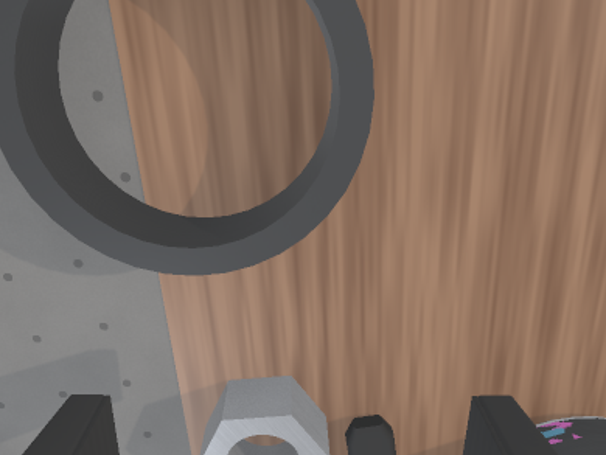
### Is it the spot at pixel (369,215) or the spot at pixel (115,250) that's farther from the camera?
spot at pixel (369,215)

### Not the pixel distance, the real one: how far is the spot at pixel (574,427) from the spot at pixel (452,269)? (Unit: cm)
7.4

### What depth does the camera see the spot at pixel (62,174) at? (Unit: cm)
13.0

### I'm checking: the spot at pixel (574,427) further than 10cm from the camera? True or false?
True

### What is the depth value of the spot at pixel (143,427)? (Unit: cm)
18.5

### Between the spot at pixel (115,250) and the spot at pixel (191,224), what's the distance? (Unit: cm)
2.4

